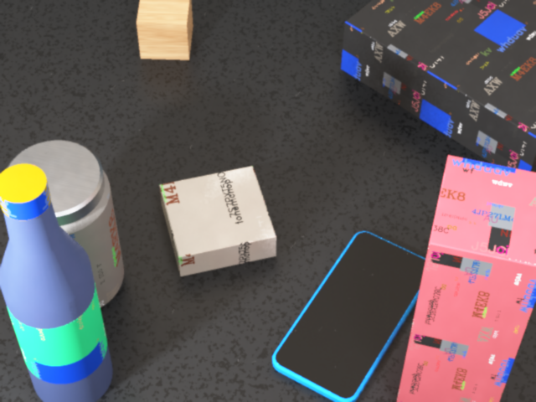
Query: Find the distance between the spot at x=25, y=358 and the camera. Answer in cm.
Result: 79.2 centimetres
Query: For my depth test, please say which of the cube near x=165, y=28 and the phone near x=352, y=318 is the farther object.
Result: The cube
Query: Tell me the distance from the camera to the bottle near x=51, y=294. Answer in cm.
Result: 71.3 centimetres
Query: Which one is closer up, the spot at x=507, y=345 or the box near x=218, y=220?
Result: The spot at x=507, y=345
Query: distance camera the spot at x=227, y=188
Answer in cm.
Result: 92.0 centimetres
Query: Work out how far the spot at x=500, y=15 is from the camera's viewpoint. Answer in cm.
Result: 100.1 centimetres
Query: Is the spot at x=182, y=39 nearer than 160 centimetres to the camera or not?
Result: Yes
